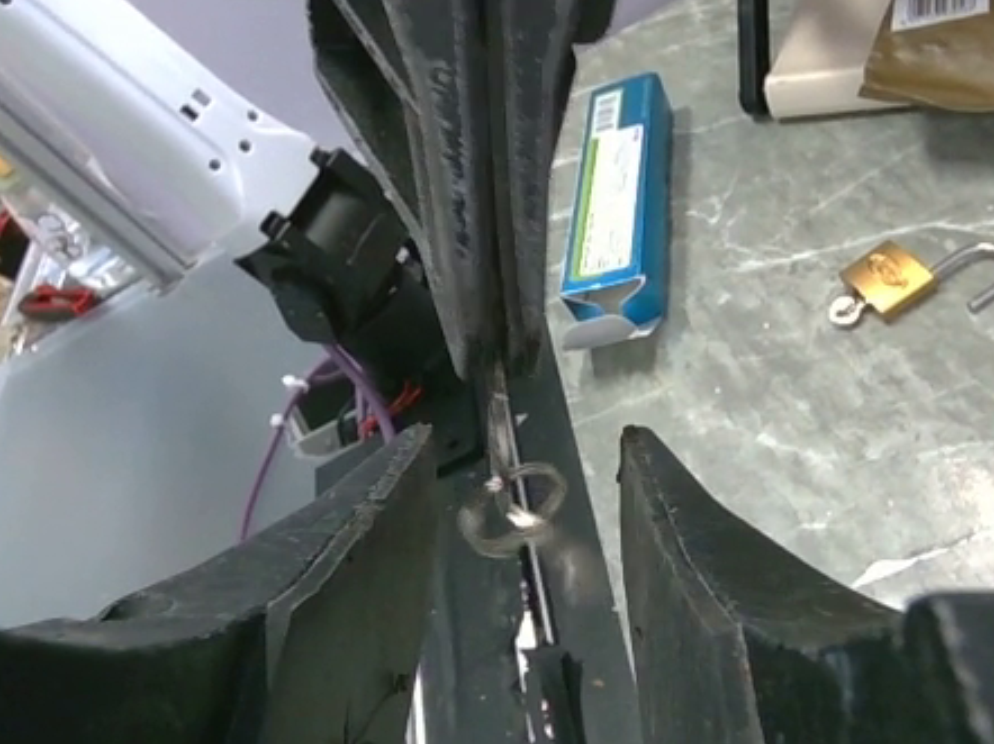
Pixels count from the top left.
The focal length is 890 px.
what's the forward distance to the padlock at x=889, y=282 from the fingertips along the gripper's pointing direction
=> ~0.218 m
Before grasping the padlock at x=889, y=282, should you move the gripper right? (Y/N)
=> Y
